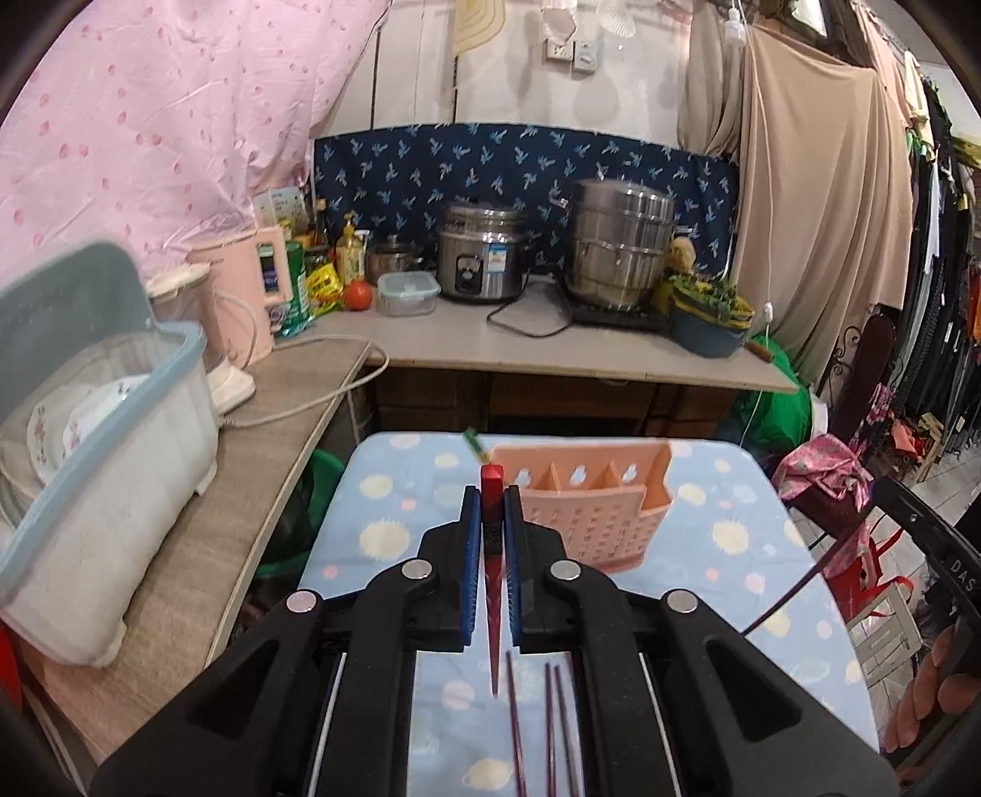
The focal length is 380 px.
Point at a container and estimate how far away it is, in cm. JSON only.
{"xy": [410, 292], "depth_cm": 86.9}
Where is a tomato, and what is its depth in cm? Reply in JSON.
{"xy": [359, 292], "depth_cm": 90.1}
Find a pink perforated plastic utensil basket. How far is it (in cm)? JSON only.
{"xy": [604, 496], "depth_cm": 31.1}
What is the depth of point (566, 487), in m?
0.39
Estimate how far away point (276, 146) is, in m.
0.76
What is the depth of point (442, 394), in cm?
90.5
